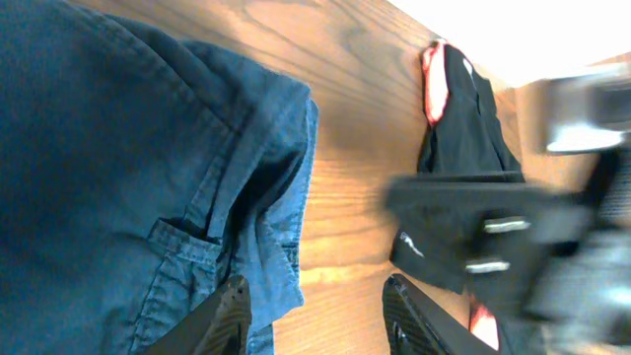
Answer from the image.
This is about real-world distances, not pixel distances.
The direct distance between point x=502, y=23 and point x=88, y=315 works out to 596 millimetres.
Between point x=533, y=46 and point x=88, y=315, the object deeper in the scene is point x=533, y=46.
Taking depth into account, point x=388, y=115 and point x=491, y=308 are 276 millimetres apart.
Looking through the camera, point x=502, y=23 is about 486 millimetres away.
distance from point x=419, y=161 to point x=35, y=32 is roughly 386 millimetres
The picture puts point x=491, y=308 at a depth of 152 millimetres.
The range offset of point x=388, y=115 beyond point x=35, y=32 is 266 millimetres.
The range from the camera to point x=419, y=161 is 422 millimetres.
